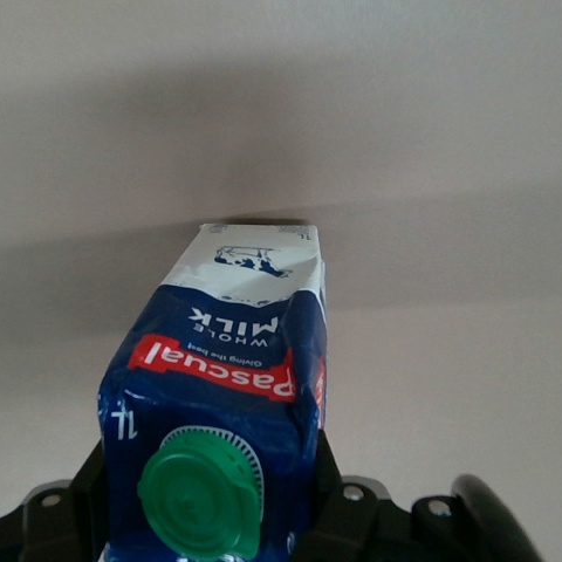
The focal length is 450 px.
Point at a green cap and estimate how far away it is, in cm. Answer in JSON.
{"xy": [198, 491], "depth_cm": 11.2}
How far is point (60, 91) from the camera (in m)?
0.28
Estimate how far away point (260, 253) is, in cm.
23.5
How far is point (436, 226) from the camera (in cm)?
30.7
